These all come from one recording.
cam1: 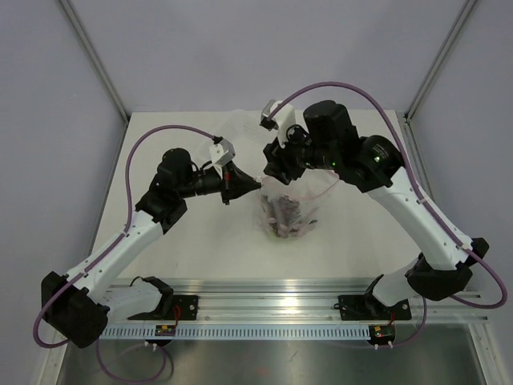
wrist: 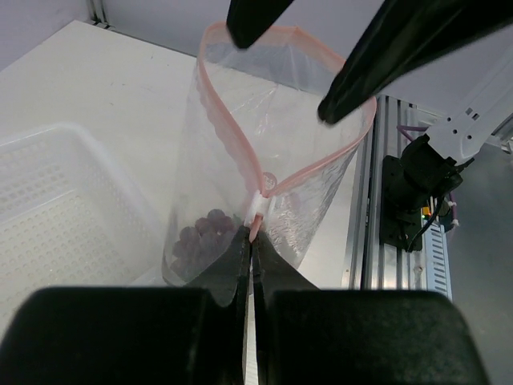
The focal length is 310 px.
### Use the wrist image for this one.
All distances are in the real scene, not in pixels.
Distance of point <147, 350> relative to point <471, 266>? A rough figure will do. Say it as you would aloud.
Sixty-one centimetres

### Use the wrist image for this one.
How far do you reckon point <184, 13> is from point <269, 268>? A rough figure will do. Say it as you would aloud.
Eighty centimetres

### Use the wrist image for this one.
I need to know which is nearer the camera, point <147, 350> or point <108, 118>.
Point <147, 350>

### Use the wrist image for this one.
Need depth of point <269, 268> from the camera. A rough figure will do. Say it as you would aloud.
Nine centimetres

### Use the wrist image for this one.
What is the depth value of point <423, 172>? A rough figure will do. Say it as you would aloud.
Forty-six centimetres

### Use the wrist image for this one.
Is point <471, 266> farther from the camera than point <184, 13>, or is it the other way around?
Point <184, 13>

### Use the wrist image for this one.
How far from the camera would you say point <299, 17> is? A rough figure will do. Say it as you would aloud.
Sixty-seven centimetres

